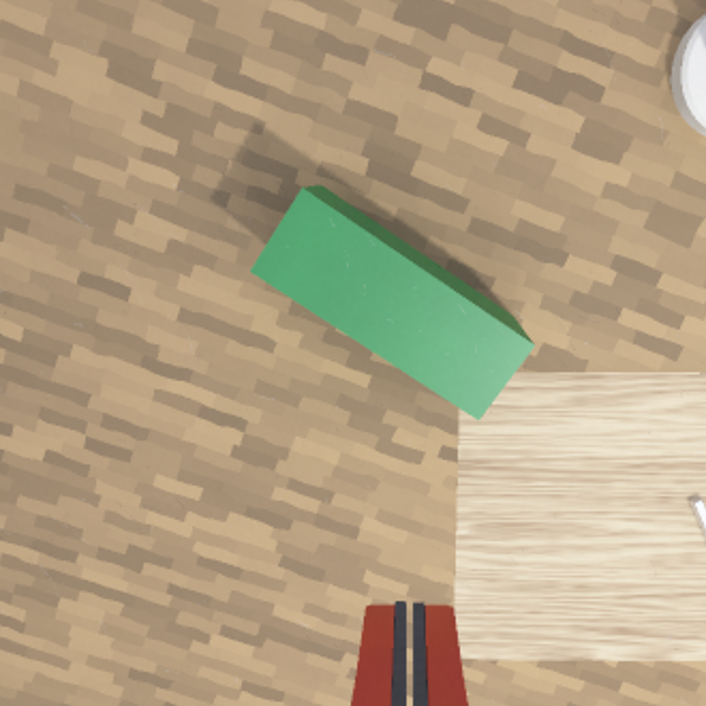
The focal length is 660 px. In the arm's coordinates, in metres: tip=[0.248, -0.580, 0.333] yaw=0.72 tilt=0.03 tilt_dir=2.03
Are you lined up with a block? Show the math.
Block: at (392, 300)
Where the gripper would land: (406, 312)
Offset right in the image: about -0.009 m
Offset up in the image: about 0.008 m
Image right, in the arm's axes = (cos(yaw), sin(yaw)) = (cos(0.72), sin(0.72)) = (0.752, 0.659)
Image up, in the arm's axes = (-sin(yaw), cos(yaw)) = (-0.659, 0.752)
Move = offset right * image right + offset up * image up = -0.009 * (0.752, 0.659) + 0.008 * (-0.659, 0.752) = (-0.012, 0.000) m
Goal = tip + move = (0.248, -0.580) + (-0.012, 0.000) = (0.236, -0.580) m
Distance to move = sqrt((-0.012)^2 + 0.000^2) = 0.012 m
Lined up (within 0.02 m)? 0.012 < 0.02, so yes
